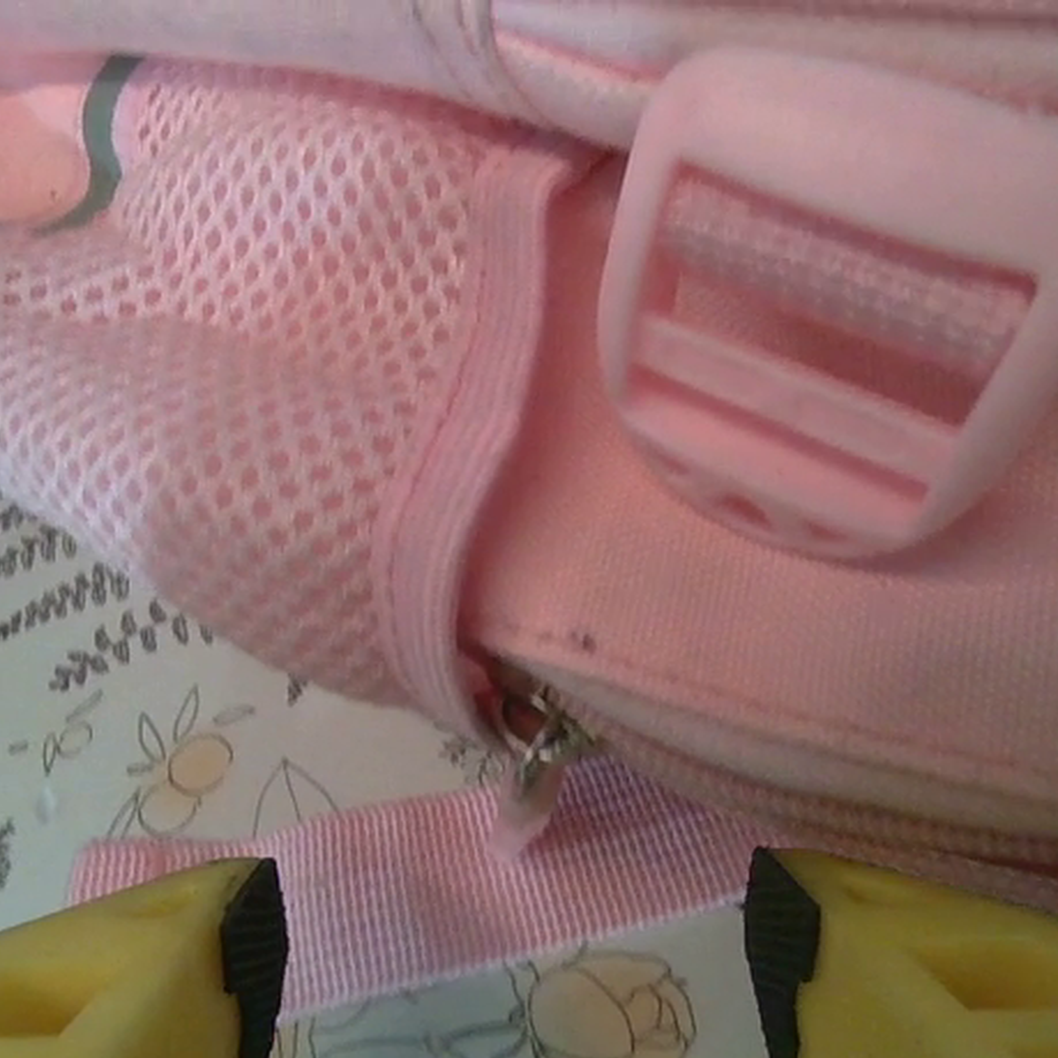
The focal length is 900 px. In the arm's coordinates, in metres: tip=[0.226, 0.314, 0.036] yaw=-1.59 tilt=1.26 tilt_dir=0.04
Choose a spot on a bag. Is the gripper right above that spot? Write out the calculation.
Bag: pixel (711, 393)
Going straight down, the gripper lands at: (548, 979)
Error right in the image ≈ 0.025 m
Error up in the image ≈ 0.021 m
Image right, in the arm's axes = (cos(yaw), sin(yaw)) = (cos(-1.59), sin(-1.59)) = (-0.019, -1.000)
Image up, in the arm's axes = (-sin(yaw), cos(yaw)) = (1.000, -0.019)
Move = error right × image right + error up × image up = 0.025 × (-0.019, -1.000) + 0.021 × (1.000, -0.019) = (0.021, -0.025) m
Goal = tip + move = (0.226, 0.314) + (0.021, -0.025) = (0.247, 0.289) m
Length of the move = √(0.021² + (-0.025)²) = 0.033 m
Lined up (within 0.02 m)? 0.033 ≥ 0.02, so no
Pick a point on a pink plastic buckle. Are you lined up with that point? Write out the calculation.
Pink plastic buckle: pixel (817, 459)
Going straight down, the gripper lands at: (548, 979)
Error right in the image ≈ 0.033 m
Error up in the image ≈ 0.017 m
Image right, in the arm's axes = (cos(yaw), sin(yaw)) = (cos(-1.59), sin(-1.59)) = (-0.019, -1.000)
Image up, in the arm's axes = (-sin(yaw), cos(yaw)) = (1.000, -0.019)
Move = error right × image right + error up × image up = 0.033 × (-0.019, -1.000) + 0.017 × (1.000, -0.019) = (0.016, -0.033) m
Goal = tip + move = (0.226, 0.314) + (0.016, -0.033) = (0.242, 0.281) m
Length of the move = √(0.016² + (-0.033)²) = 0.037 m
Lined up (within 0.02 m)? 0.037 ≥ 0.02, so no
